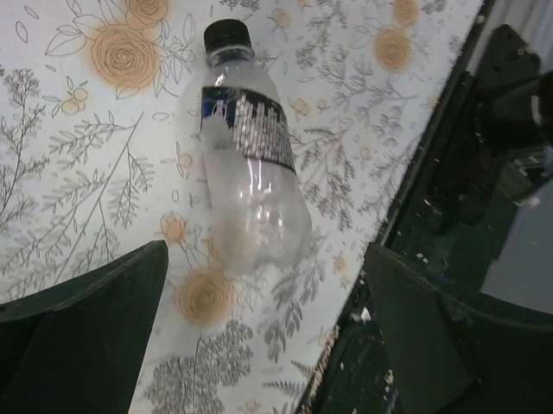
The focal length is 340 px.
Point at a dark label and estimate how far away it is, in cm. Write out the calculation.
Pixel: (256, 118)
Edge pixels: (201, 110), (288, 135)
Size in pixels = √((288 - 201)² + (135 - 110)²) = 91 px
True size ≈ 5.3 cm
Depth = focal length · true size / size in pixels = 340 · 5.3 / 91 = 19.8 cm
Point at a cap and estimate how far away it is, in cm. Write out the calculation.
Pixel: (227, 32)
Edge pixels: (204, 38), (247, 30)
Size in pixels = √((247 - 204)² + (38 - 30)²) = 44 px
True size ≈ 2.8 cm
Depth = focal length · true size / size in pixels = 340 · 2.8 / 44 = 21.6 cm
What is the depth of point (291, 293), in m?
0.26
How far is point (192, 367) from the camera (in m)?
0.24
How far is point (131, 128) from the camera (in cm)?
22.3
